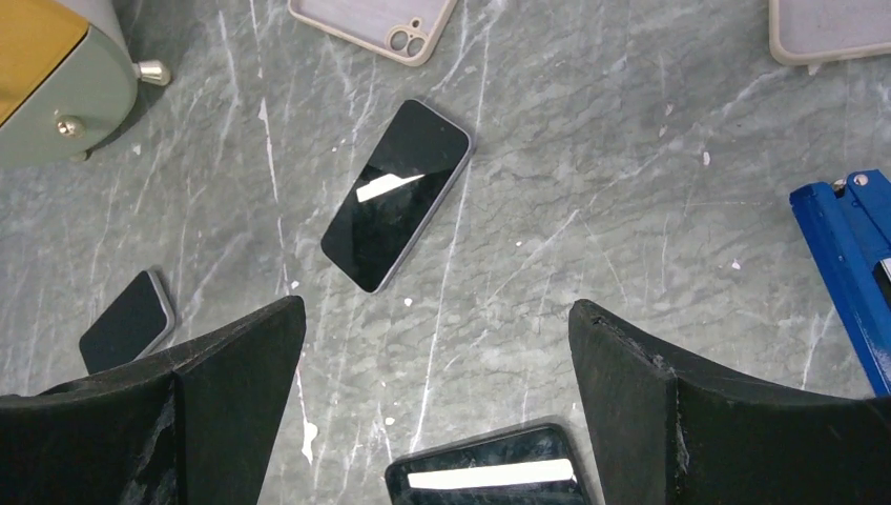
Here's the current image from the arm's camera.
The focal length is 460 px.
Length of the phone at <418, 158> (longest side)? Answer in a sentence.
The real-world length of the phone at <418, 158> comes to approximately 5.7 inches.
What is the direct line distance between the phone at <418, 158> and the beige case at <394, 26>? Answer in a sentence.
The 3D distance between the phone at <418, 158> and the beige case at <394, 26> comes to 4.4 inches.
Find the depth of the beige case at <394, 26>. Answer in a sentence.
The beige case at <394, 26> has a depth from the camera of 14.4 inches.
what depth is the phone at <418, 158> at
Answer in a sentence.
From where the picture was taken, the phone at <418, 158> is about 13.7 inches away.
